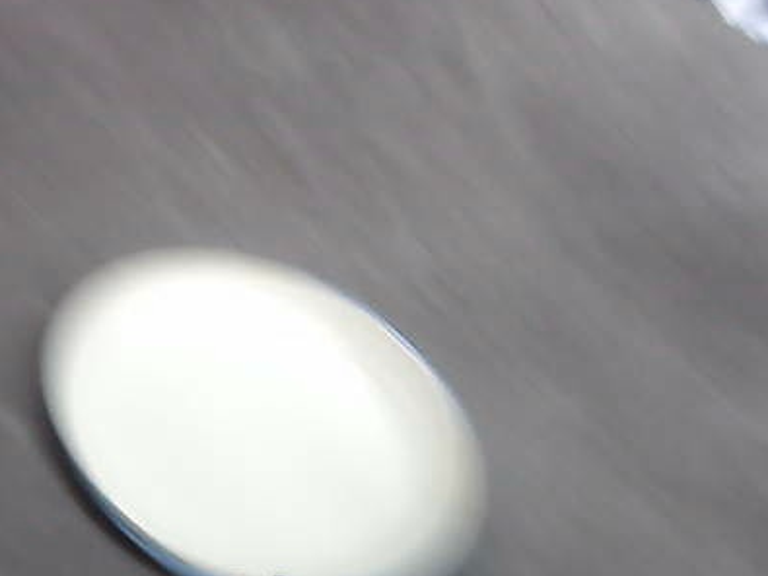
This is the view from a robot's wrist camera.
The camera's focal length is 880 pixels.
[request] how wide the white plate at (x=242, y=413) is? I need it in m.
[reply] Looks like 0.247 meters.
